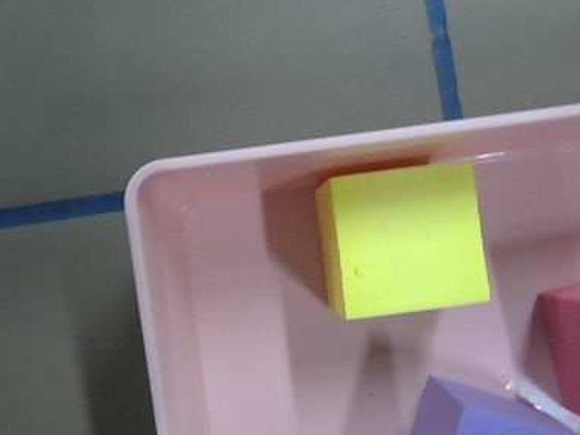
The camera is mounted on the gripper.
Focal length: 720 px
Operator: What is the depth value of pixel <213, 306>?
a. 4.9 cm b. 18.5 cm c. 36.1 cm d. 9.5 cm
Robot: c.
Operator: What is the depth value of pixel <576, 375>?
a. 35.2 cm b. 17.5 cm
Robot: a.
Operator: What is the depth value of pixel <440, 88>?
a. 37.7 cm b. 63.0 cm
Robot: a.
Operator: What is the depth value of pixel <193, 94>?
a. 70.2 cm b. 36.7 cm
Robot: b.
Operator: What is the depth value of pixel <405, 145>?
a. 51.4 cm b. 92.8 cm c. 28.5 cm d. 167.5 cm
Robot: c.
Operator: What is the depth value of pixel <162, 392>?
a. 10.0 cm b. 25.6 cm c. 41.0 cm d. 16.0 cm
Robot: b.
